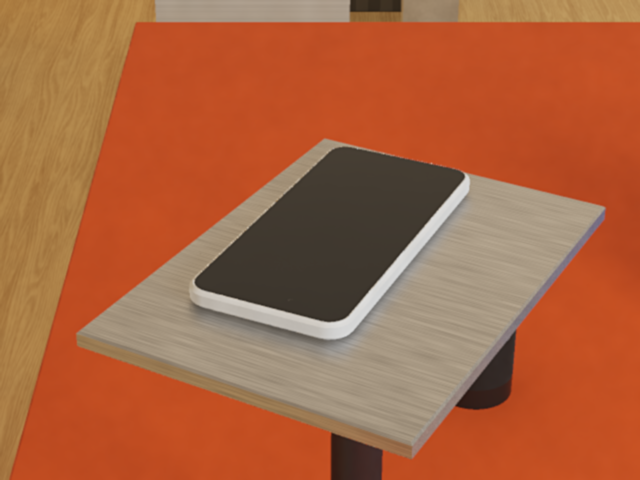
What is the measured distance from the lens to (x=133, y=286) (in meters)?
1.067

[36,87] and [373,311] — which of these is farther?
[36,87]

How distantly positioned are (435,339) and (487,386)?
1.158ft

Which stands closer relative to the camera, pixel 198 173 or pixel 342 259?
pixel 342 259

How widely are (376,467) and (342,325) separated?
4.90 inches

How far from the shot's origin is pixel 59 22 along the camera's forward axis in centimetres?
329.8

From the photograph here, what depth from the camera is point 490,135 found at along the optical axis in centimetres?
129.0

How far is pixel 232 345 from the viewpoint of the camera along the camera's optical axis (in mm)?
581

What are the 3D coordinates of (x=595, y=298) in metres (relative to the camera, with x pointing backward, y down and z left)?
(-1.055, 0.042, -0.199)

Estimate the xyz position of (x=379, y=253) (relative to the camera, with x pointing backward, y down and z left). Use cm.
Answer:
(-62.8, 0.6, -2.6)

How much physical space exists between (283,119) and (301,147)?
6.0 cm

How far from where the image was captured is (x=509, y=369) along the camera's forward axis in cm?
93.5

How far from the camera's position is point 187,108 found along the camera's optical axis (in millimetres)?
1338

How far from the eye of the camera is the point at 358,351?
1.894 ft

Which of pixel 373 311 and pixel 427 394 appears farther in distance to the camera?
pixel 373 311

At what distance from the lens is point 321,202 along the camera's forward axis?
66.8 cm

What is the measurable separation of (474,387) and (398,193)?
0.284 metres

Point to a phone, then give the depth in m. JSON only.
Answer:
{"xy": [331, 243], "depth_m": 0.635}
